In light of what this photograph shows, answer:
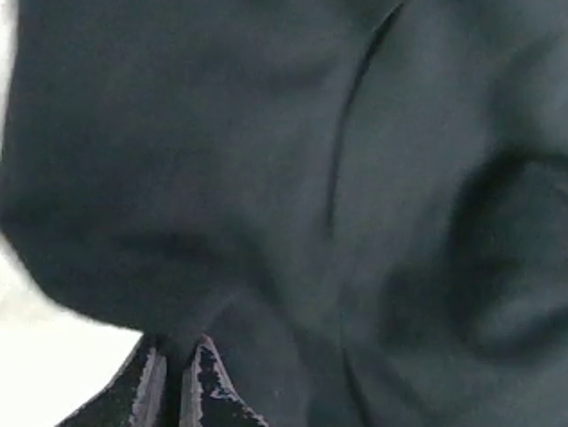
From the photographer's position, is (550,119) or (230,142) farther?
(550,119)

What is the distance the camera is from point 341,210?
0.244m

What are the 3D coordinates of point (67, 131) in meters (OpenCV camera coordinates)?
(-0.055, -0.021, 0.177)

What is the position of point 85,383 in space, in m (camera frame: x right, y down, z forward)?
(-0.067, 0.057, 0.229)

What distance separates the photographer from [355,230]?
0.252m

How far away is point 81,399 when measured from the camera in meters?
0.232

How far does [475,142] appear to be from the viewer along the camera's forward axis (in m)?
0.261

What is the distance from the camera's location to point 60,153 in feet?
0.584

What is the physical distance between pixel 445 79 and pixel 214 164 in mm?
85

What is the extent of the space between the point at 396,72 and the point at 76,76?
0.337 feet

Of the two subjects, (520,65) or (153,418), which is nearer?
(153,418)

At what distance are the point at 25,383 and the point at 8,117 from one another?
9.3 cm

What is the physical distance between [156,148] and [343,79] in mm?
63

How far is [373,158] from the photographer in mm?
240

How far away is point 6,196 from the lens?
0.583ft

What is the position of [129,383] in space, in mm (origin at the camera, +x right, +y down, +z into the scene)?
(-24, 27, 108)

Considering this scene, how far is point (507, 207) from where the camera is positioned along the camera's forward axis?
26.1 centimetres

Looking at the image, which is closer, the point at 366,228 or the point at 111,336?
the point at 111,336

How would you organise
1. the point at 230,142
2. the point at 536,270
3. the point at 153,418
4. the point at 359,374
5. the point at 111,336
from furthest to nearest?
the point at 359,374
the point at 536,270
the point at 111,336
the point at 230,142
the point at 153,418

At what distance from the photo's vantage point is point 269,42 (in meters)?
0.195

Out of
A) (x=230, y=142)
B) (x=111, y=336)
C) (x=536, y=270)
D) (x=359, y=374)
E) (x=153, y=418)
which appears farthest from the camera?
(x=359, y=374)

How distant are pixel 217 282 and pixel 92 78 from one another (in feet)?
0.266

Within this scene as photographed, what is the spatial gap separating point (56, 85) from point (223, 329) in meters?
0.098
